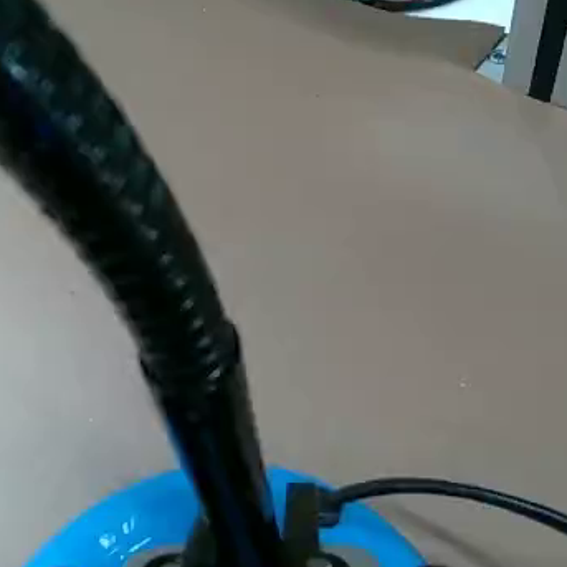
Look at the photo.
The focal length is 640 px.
How far does the black gooseneck at (101,219) sit to either side of the jaws (cm)?

left by 0.8 cm

What vertical correction in the tool frame aligns the tool tip with the black gooseneck at (101,219) (cm)?

up by 7.2 cm

